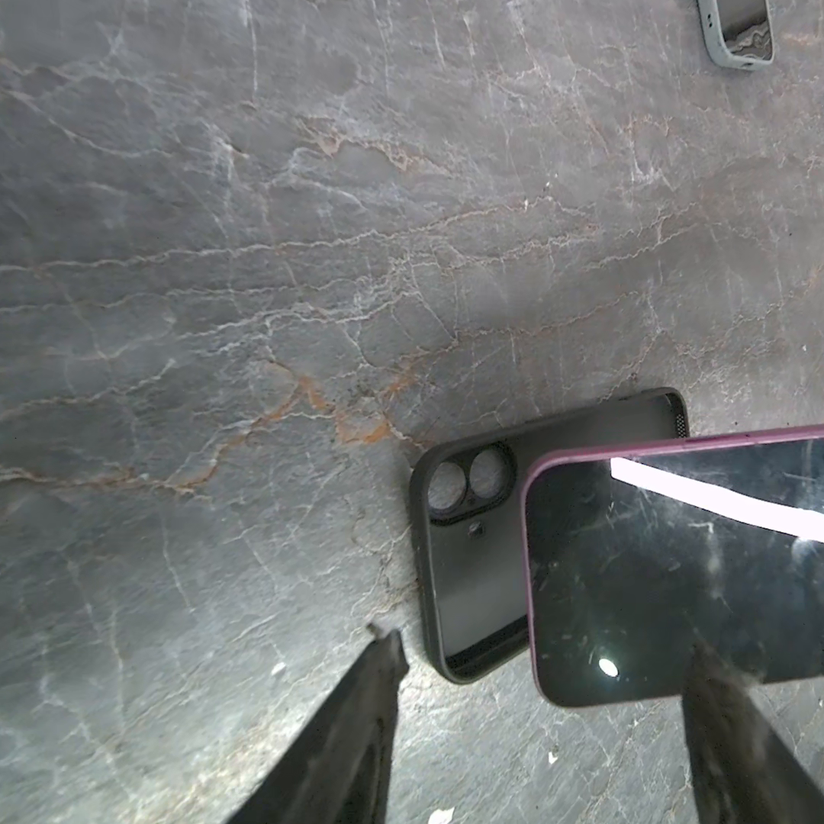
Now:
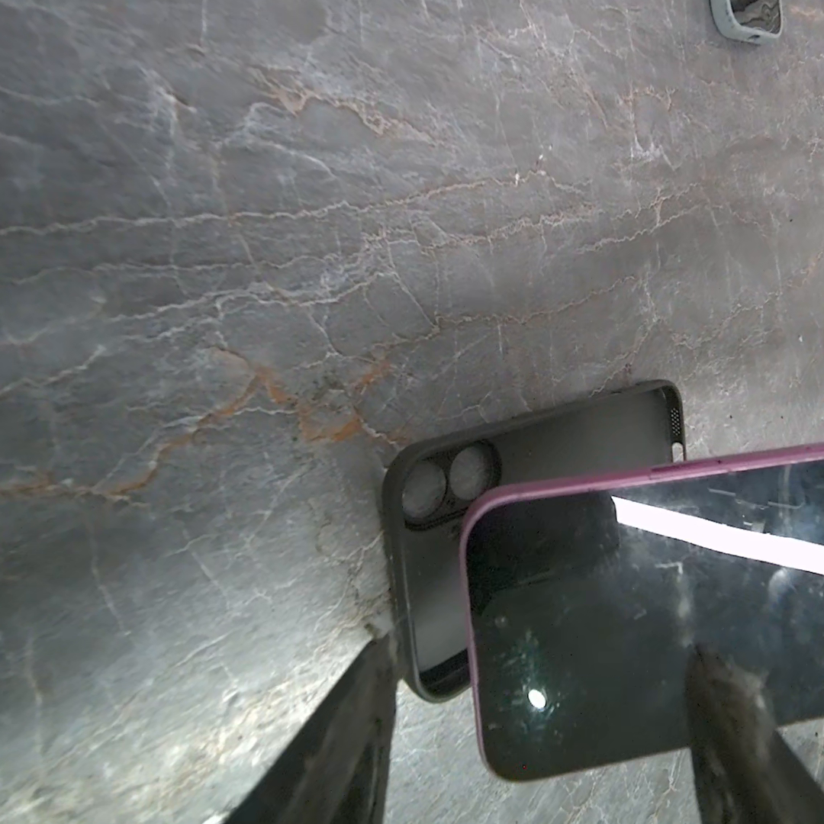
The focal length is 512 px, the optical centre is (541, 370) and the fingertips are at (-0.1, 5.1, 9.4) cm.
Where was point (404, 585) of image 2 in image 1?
[430, 574]
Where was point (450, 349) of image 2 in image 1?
[468, 360]
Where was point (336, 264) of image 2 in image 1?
[367, 285]
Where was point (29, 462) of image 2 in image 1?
[114, 459]
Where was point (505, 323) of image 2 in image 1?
[518, 336]
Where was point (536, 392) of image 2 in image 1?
[548, 399]
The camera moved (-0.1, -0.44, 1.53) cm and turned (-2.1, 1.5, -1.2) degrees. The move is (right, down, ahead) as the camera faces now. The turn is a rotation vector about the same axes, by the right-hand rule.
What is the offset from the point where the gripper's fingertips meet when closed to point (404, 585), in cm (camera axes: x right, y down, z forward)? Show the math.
Same point in image 1: (430, 574)
Lens distortion: small
Without the rotation = (430, 574) rotated by (2.1, -1.5, 1.2) degrees = (413, 551)
Shift in y = 551 - 585 = -34 px
Pixels from centre = 551 - 370 = 181 px
Depth = (focal length * move down - pixels from centre * move ahead) / shift = (512 * (-0.44) - 181 * 1.53) / (-34) = (-225.28 - 276.93) / (-34) = -502.21 / (-34) = 14.8 cm
Right of the camera ≈ -4.0 cm
Down from the camera ≈ 5.8 cm
Offset = (right, down, depth) - fingertips = (-4.0, 5.8, 14.8) - (-0.1, 5.1, 9.4) = (-3.9, 0.7, 5.4) cm
Between the fingers? no
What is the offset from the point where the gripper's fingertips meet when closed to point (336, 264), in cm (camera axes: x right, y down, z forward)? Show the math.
Same point in image 1: (367, 285)
Lens distortion: small
Without the rotation = (367, 285) rotated by (2.1, -1.5, 1.2) degrees = (353, 261)
Shift in x = 353 - 336 = 17 px
Pixels from centre = 353 - 541 = -188 px
Depth = (focal length * move right - pixels from centre * move ahead) / shift = (512 * (-0.1) - (-188) * 1.53) / 17 = (-51.2 - (-287.64)) / 17 = 236.44 / 17 = 13.9 cm
Right of the camera ≈ -5.6 cm
Down from the camera ≈ -2.7 cm
Offset = (right, down, depth) - fingertips = (-5.6, -2.7, 13.9) - (-0.1, 5.1, 9.4) = (-5.5, -7.8, 4.5) cm
Between the fingers? no
